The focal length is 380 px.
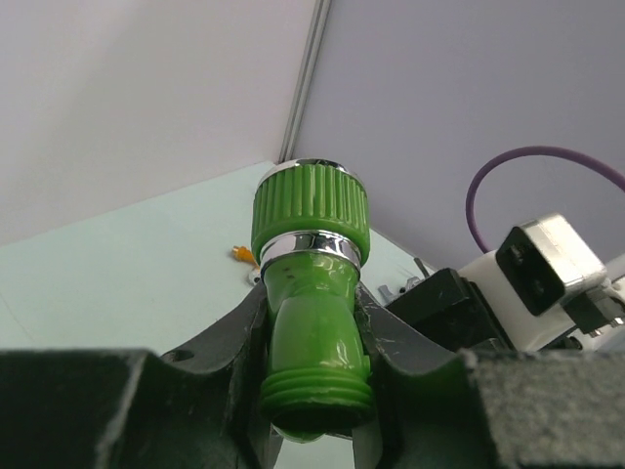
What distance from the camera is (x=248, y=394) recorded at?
0.249 feet

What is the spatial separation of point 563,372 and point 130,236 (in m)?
0.76

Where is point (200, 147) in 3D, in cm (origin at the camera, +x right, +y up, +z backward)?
(-25.0, 19.6, -82.7)

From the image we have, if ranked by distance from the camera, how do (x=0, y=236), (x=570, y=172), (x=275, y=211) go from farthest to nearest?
(x=570, y=172)
(x=0, y=236)
(x=275, y=211)

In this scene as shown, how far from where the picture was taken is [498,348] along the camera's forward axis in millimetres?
191

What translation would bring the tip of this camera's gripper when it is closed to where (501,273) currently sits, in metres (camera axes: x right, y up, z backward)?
(0.104, -0.002, -0.060)

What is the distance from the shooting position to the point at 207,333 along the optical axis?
91 millimetres

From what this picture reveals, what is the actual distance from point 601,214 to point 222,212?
2.440 ft

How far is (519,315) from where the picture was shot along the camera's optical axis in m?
0.20

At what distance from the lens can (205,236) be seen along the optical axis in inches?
29.63

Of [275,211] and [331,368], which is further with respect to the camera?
[275,211]

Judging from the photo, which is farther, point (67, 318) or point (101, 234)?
point (101, 234)

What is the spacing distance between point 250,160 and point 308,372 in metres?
0.96

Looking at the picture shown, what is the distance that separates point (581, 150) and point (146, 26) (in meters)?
0.77

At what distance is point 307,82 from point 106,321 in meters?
0.72

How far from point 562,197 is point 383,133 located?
40.1 cm

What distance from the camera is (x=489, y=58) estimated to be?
0.72m

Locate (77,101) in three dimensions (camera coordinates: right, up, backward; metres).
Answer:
(-0.361, 0.206, -0.572)

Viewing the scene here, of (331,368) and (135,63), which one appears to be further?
(135,63)

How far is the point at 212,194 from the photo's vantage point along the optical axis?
2.833ft

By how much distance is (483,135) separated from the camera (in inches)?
30.56

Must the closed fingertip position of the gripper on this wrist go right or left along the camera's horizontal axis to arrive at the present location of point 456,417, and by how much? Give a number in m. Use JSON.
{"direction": "right", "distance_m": 0.016}

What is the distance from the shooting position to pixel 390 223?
3.224 ft

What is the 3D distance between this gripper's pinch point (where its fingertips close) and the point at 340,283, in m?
0.05

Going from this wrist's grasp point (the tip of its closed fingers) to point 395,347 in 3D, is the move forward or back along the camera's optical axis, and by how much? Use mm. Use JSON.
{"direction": "back", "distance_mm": 69}

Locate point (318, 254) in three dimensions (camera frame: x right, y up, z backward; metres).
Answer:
(0.001, -0.005, -0.104)

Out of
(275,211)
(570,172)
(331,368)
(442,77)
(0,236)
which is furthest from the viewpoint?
(442,77)
